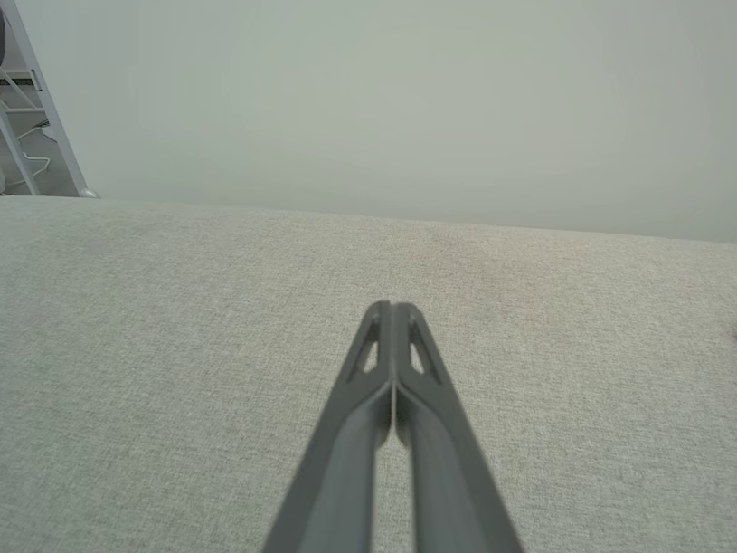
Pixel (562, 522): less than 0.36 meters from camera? Yes.
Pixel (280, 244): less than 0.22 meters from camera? No.
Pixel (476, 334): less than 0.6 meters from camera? Yes.
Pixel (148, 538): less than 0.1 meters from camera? No.
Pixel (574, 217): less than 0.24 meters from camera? No.
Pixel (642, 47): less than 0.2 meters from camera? No.
